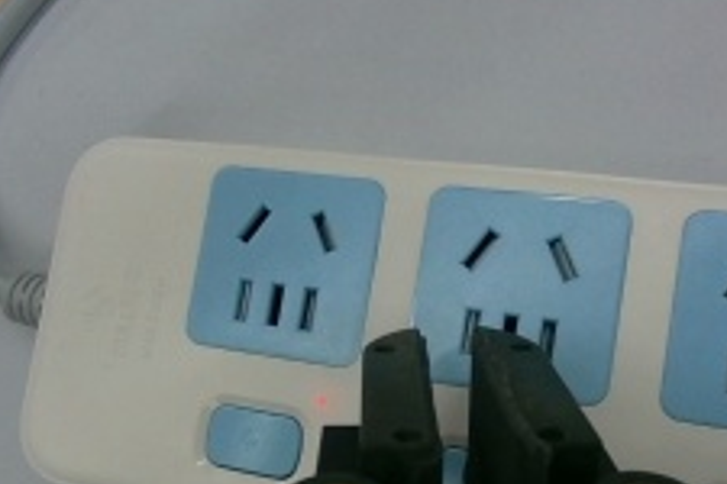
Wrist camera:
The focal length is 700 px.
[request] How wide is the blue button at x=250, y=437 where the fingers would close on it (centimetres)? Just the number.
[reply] 1.1
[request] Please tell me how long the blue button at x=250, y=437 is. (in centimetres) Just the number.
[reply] 1.8
